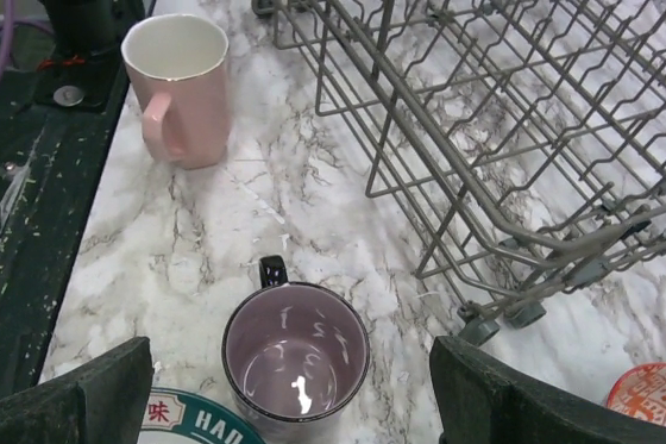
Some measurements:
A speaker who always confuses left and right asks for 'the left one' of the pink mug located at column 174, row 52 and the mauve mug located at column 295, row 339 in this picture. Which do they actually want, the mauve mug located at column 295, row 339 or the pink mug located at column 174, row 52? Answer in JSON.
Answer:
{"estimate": "the mauve mug"}
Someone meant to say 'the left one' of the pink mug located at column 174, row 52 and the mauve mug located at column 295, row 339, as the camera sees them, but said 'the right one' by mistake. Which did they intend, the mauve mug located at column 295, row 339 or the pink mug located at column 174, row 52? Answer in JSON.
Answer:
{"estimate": "the pink mug"}
